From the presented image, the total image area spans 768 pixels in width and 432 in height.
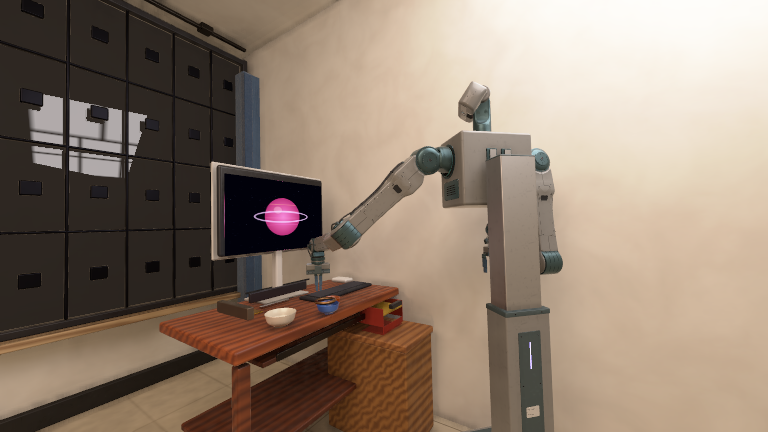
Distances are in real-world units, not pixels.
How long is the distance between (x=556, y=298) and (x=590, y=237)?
13.50 inches

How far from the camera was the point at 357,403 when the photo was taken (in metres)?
1.587

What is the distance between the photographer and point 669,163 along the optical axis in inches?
47.47

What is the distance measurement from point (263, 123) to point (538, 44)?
2377 mm

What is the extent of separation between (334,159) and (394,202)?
133.7 centimetres

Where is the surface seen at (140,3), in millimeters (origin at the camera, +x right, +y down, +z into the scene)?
(-1926, -1681, 2229)

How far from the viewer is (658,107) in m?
1.226

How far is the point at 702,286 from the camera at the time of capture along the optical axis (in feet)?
3.770

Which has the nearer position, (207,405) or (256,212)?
(256,212)

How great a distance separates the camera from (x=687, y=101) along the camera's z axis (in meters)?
1.178

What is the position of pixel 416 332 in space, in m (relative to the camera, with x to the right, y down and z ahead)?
(0.183, 0.658, 1.591)

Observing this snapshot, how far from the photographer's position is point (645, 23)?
1253mm

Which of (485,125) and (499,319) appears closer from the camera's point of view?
(499,319)

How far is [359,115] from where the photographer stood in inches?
83.55

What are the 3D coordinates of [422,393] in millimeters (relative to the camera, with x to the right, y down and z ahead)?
(213, 984, 1562)

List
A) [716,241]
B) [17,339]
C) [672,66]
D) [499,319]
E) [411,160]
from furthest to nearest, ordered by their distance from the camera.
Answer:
[17,339]
[672,66]
[716,241]
[411,160]
[499,319]

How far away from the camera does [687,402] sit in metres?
1.168

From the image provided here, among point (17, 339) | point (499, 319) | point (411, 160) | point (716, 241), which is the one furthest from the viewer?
point (17, 339)

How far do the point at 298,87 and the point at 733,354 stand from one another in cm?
304.7

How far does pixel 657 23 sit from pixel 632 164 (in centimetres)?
61.4

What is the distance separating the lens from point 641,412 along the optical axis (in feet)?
4.085

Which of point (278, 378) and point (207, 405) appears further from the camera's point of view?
point (207, 405)

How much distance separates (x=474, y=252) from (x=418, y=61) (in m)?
1.286
